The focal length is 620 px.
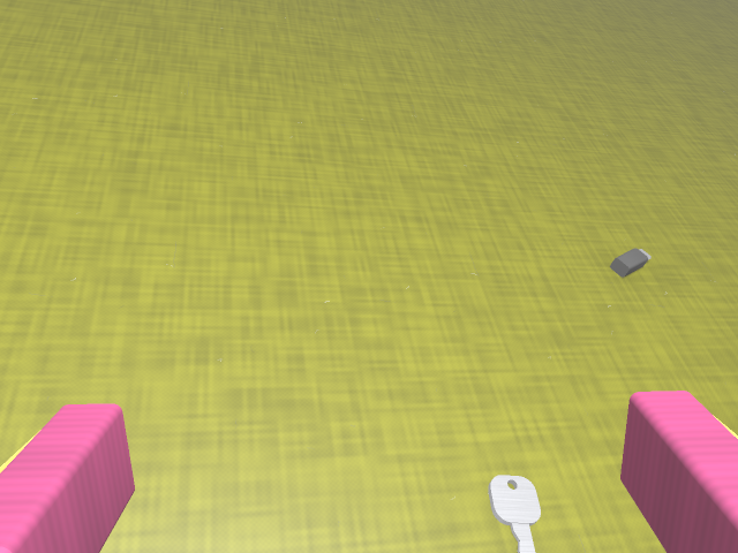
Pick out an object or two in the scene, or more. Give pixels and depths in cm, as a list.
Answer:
- plug (630, 262): 34.9 cm
- key (516, 507): 23.4 cm

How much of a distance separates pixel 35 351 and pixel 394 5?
456mm

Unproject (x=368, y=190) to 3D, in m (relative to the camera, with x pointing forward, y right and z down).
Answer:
(0.360, 0.000, -0.050)

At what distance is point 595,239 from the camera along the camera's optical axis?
373 millimetres

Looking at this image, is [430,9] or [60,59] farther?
[430,9]

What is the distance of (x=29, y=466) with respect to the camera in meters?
0.089

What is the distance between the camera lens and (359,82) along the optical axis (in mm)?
450

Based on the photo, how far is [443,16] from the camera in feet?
1.875

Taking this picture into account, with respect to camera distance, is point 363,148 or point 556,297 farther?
point 363,148

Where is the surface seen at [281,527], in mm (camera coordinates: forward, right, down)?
(214, -30, 87)

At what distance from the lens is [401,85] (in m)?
0.460

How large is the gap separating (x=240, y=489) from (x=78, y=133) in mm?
229

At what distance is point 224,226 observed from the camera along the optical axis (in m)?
0.314

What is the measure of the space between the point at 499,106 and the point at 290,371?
300 mm

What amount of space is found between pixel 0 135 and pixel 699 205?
43.7 cm

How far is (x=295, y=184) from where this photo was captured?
35.0cm

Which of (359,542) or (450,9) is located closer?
(359,542)

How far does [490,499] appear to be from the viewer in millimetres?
237
